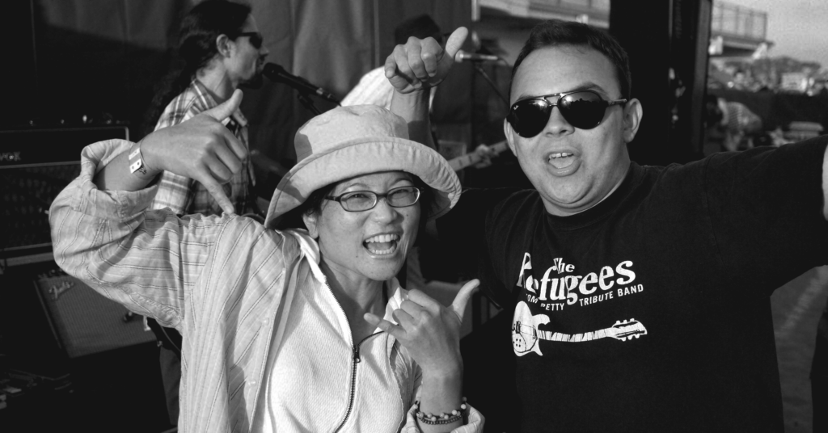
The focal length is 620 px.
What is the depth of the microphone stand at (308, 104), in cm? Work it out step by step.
Opposite edges: (299, 90), (316, 115)
Actual span ≈ 18.9 cm
Span in the image = √((316 - 299)² + (115 - 90)²) = 30 px
Distance = focal length · actual span / span in the image = 620 · 18.9 / 30 = 390.6 cm
